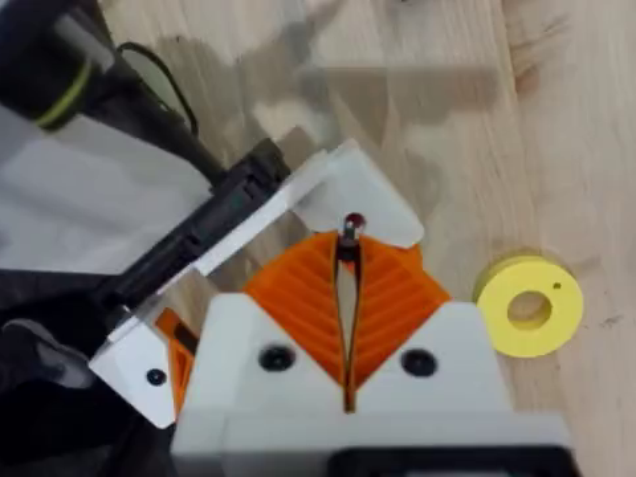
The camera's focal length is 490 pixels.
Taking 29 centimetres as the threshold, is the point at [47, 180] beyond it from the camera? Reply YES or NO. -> NO.
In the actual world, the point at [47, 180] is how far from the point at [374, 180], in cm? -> 12.2 centimetres.
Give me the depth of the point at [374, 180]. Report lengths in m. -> 0.208 metres.
